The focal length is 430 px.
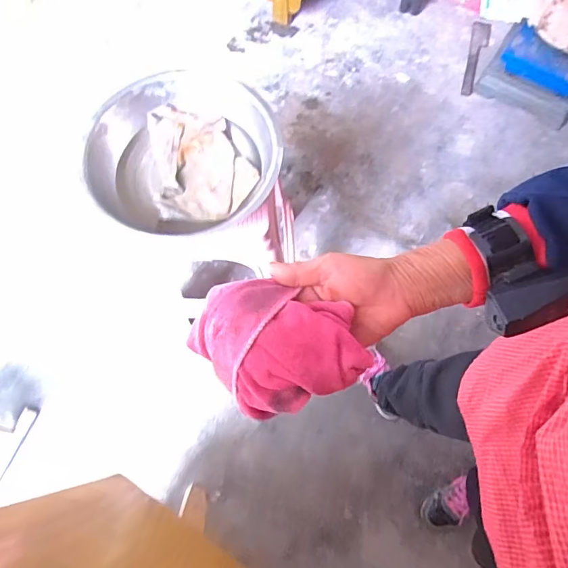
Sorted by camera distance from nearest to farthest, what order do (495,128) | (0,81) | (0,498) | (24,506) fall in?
(24,506) → (0,498) → (495,128) → (0,81)

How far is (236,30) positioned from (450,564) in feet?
6.477

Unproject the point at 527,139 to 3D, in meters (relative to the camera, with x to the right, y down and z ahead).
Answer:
(0.787, -0.467, 1.396)

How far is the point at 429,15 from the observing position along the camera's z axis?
1.520 m

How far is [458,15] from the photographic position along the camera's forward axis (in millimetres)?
1527

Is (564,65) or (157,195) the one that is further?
(564,65)

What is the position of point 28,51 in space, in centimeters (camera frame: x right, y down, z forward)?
(-107.8, -98.1, 181.6)

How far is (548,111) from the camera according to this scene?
1.350m

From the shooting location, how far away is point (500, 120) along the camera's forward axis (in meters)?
1.409

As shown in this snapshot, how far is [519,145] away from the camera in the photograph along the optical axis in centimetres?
139.2

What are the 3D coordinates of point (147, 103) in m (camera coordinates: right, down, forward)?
(-0.263, -0.346, 0.829)

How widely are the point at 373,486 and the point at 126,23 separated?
6.747ft

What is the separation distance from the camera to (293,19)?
5.059ft

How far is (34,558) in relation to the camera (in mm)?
494

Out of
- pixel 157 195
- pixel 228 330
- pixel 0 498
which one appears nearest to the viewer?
pixel 228 330

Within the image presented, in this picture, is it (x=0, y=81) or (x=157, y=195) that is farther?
(x=0, y=81)

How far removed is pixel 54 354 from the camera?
3.854 feet

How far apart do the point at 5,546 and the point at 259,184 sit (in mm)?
647

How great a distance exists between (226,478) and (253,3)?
5.529 feet

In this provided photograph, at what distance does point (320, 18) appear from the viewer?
1.546 metres

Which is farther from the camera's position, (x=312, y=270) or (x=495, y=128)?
(x=495, y=128)

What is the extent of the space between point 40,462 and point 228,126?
92.3cm

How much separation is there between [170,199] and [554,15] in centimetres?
108.7
